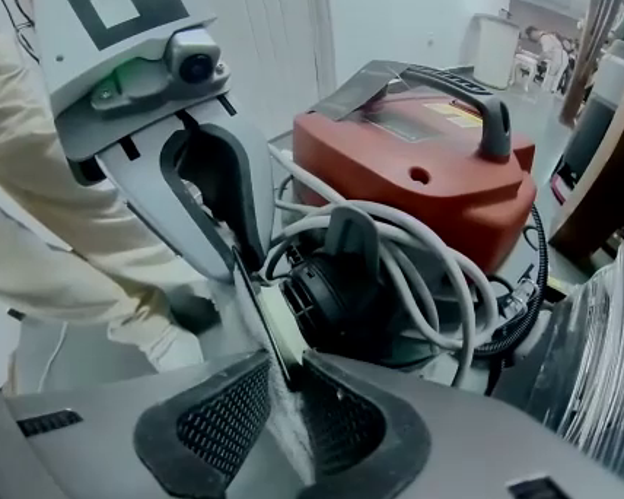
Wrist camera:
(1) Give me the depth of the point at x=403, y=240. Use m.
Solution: About 0.111 m
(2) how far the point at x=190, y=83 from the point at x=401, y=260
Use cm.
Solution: About 15.3 cm
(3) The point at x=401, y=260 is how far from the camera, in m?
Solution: About 0.121 m
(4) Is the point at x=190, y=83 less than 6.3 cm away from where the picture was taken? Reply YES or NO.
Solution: NO
